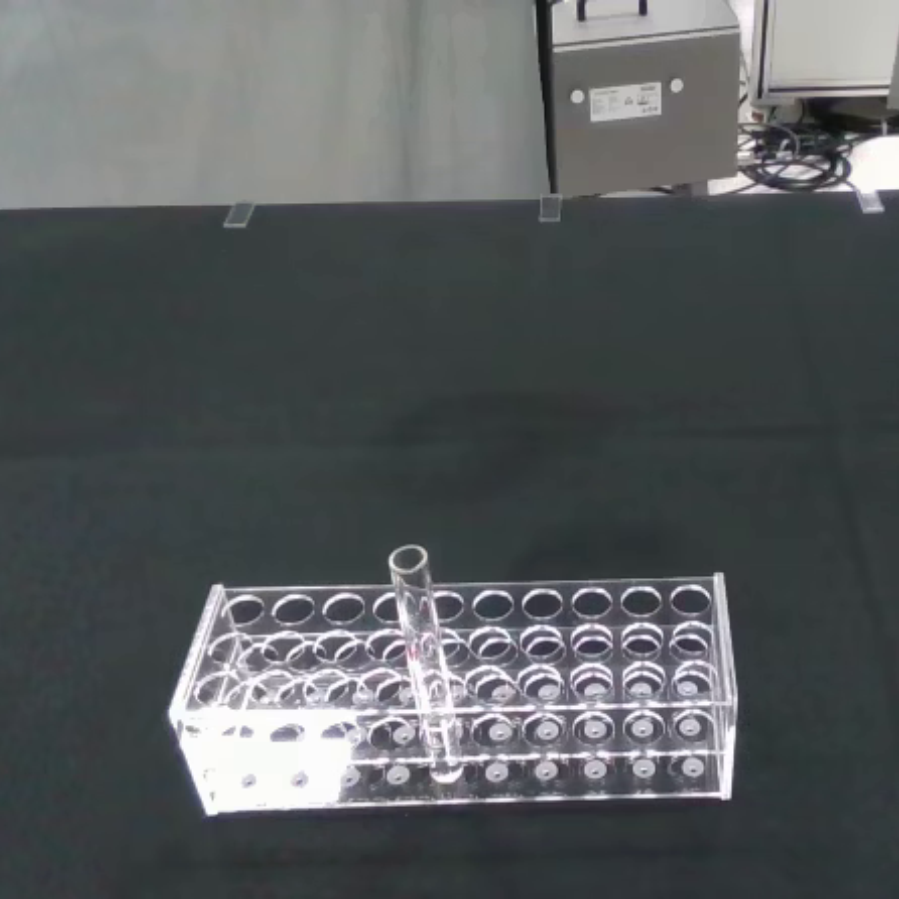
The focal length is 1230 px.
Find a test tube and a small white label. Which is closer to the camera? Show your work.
Test tube: at (408, 563), depth ~ 52.1 cm
Small white label: at (641, 99), depth ~ 208.6 cm
Compare the depths: 52.1 < 208.6
Closer to the camera: test tube
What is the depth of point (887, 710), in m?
0.63
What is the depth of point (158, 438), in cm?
80.8
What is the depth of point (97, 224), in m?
1.02
